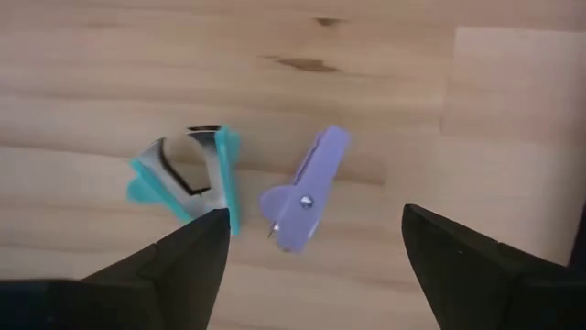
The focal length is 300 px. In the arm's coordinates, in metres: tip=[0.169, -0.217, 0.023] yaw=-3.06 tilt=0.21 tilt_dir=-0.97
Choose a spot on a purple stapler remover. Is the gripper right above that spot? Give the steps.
Purple stapler remover: at (294, 202)
Spot straight below the gripper: (319, 217)
Gap right in the image ≈ -0.009 m
Gap up in the image ≈ 0.006 m
Image right, in the arm's axes = (cos(yaw), sin(yaw)) = (cos(-3.06), sin(-3.06)) = (-0.997, -0.082)
Image up, in the arm's axes = (-sin(yaw), cos(yaw)) = (0.082, -0.997)
Move = gap right × image right + gap up × image up = -0.009 × (-0.997, -0.082) + 0.006 × (0.082, -0.997) = (0.009, -0.005) m
Goal = tip + move = (0.169, -0.217) + (0.009, -0.005) = (0.178, -0.222) m
Length of the move = √(0.009² + (-0.005)²) = 0.010 m
Lined up (within 0.02 m)? 0.010 < 0.02, so yes
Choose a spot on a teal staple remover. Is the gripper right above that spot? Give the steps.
Teal staple remover: at (159, 187)
Spot straight below the gripper: (319, 217)
Gap right in the image ≈ -0.070 m
Gap up in the image ≈ 0.006 m
Image right, in the arm's axes = (cos(yaw), sin(yaw)) = (cos(-3.06), sin(-3.06)) = (-0.997, -0.082)
Image up, in the arm's axes = (-sin(yaw), cos(yaw)) = (0.082, -0.997)
Move = gap right × image right + gap up × image up = -0.070 × (-0.997, -0.082) + 0.006 × (0.082, -0.997) = (0.070, 0.000) m
Goal = tip + move = (0.169, -0.217) + (0.070, 0.000) = (0.239, -0.217) m
Length of the move = √(0.070² + 0.000²) = 0.070 m
Lined up (within 0.02 m)? 0.070 ≥ 0.02, so no
